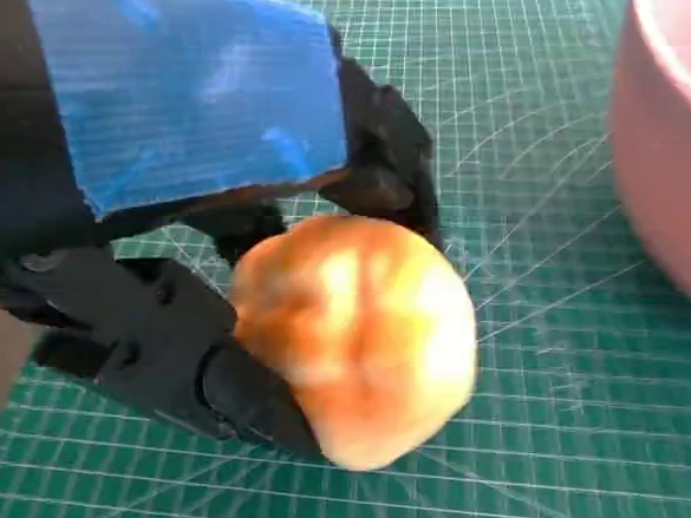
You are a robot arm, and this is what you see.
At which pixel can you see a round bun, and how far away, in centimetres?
<354, 338>, 10.4 centimetres
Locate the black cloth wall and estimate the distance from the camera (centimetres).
No black cloth wall in this image
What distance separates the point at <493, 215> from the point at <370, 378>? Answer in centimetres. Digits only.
13.4
